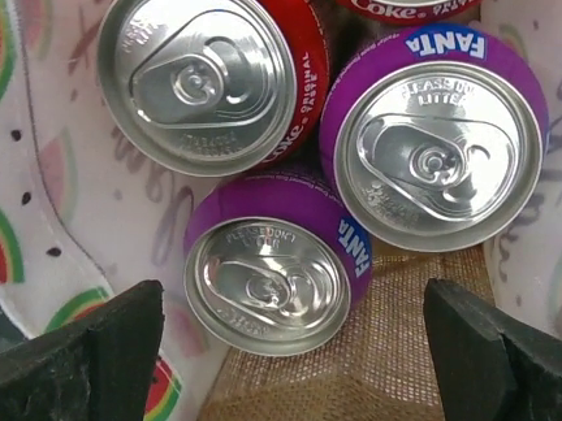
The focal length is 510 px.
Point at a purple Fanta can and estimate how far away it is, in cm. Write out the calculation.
Position in the image: (435, 122)
Edges: (404, 248), (460, 26)
Size in the image = sqrt((460 - 404)^2 + (248 - 26)^2) = 229 px
True size: about 6.1 cm
Depth = focal length * true size / size in the image = 510 * 6.1 / 229 = 13.6 cm
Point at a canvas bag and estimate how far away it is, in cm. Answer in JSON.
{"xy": [42, 165], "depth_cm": 14.3}
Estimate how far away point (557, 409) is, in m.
0.072
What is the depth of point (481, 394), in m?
0.103
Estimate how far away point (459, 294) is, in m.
0.128
